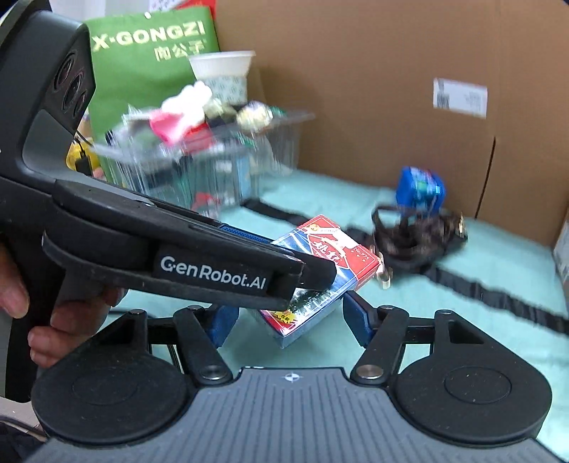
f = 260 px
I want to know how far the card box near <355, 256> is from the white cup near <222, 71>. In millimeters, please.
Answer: Straight-line distance, the card box near <355, 256> to the white cup near <222, 71>: 344 millimeters.
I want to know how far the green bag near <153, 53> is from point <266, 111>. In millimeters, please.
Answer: Straight-line distance, the green bag near <153, 53> to point <266, 111>: 286 millimeters.
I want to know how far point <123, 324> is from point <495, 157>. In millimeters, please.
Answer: Straight-line distance, point <123, 324> to point <495, 157>: 425 millimeters.
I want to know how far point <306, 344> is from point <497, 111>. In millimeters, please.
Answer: Straight-line distance, point <306, 344> to point <497, 111>: 369 millimeters.
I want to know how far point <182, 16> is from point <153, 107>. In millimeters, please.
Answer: Straight-line distance, point <182, 16> to point <153, 107>: 227 millimeters.
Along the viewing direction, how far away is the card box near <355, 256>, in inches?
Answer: Relative to the camera, the card box near <355, 256> sits at a depth of 6.2 inches.
